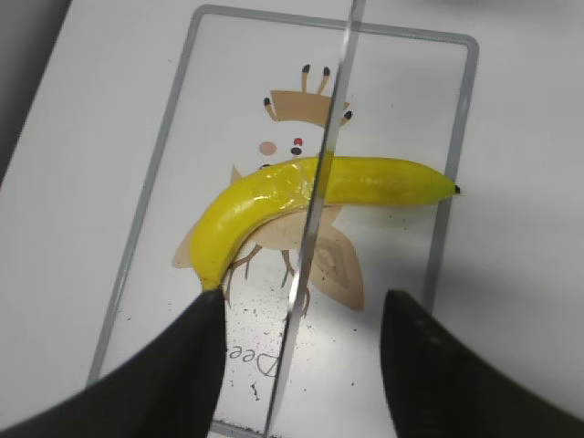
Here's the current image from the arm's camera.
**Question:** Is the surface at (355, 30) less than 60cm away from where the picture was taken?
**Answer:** yep

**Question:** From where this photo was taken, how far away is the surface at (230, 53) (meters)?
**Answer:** 0.346

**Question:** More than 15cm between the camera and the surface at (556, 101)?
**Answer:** yep

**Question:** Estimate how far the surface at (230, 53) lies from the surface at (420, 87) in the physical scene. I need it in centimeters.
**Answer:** 14.5

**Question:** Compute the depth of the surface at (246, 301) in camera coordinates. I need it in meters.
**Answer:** 0.314

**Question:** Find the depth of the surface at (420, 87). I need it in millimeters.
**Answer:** 321

